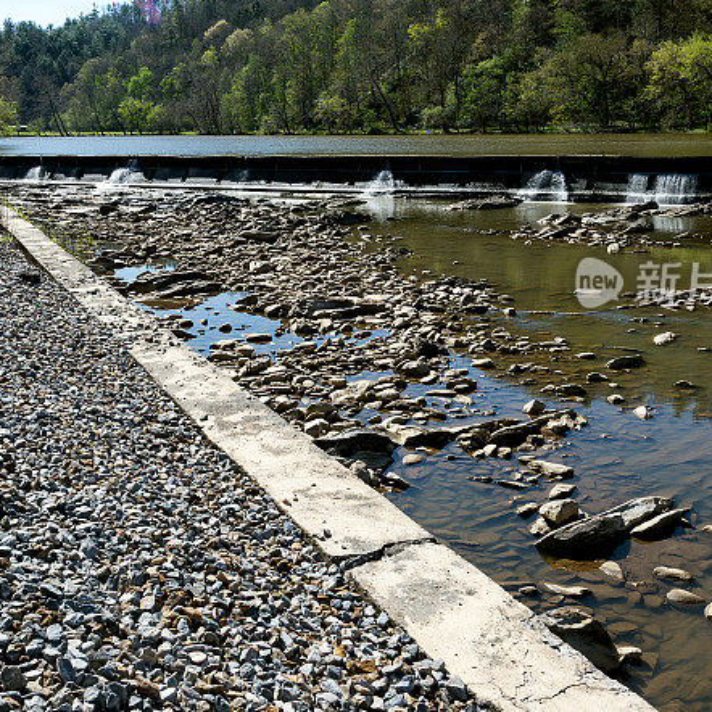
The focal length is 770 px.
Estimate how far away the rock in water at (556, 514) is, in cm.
482.4
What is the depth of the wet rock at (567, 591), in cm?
414.1
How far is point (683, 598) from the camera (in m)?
4.07
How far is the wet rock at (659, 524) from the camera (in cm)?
469.9
